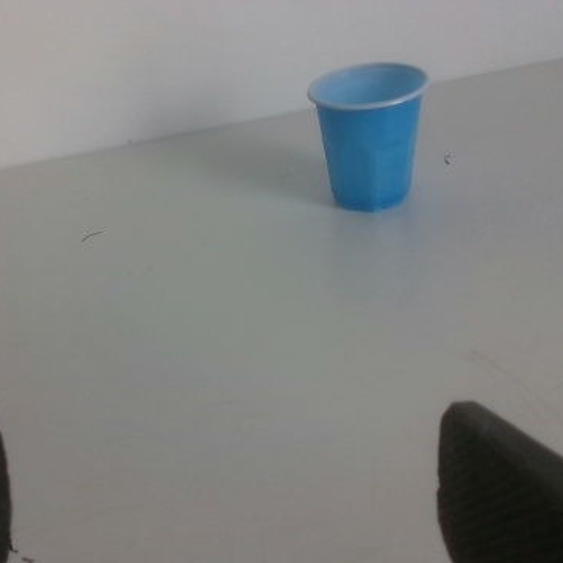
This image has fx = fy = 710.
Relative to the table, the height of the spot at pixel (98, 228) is 0.0 cm.
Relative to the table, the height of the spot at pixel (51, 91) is 6.2 cm.
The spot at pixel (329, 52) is 4.8 cm above the table.
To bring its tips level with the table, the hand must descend 14.1 cm.
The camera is 23.0 cm above the table.
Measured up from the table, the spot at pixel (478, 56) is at 1.8 cm.
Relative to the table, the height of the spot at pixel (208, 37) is 8.1 cm.
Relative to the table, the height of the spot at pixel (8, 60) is 9.3 cm.
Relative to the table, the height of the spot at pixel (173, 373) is 0.0 cm.
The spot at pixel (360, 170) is 3.3 cm above the table.
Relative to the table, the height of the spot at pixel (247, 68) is 4.9 cm.
